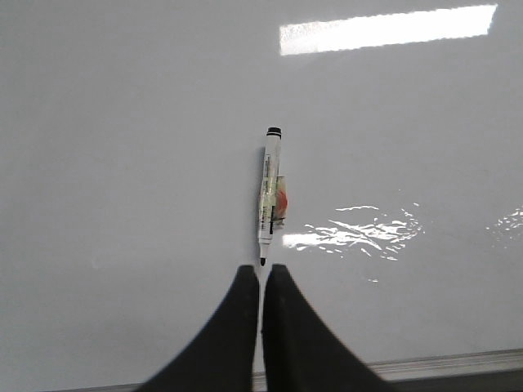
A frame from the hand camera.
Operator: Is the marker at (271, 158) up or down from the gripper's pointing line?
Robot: down
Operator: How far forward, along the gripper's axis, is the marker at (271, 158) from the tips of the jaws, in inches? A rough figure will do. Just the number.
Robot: 12
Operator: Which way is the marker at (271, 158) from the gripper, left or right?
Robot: right
